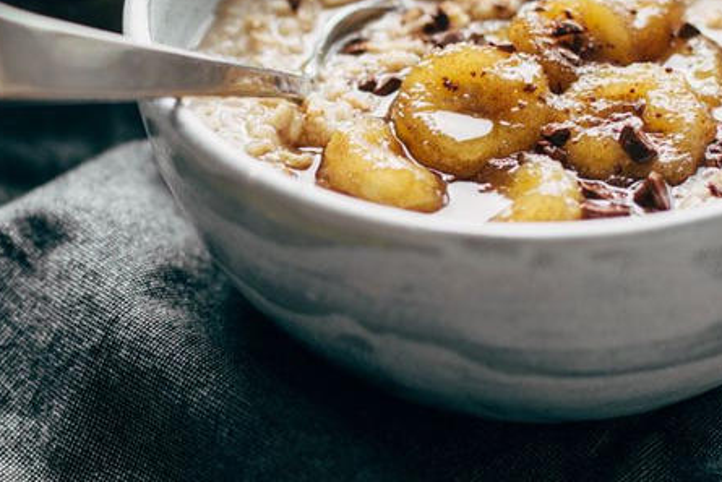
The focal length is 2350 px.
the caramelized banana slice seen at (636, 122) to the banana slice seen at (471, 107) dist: 31 mm
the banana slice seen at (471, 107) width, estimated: 29 mm
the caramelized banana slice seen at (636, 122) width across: 28 mm
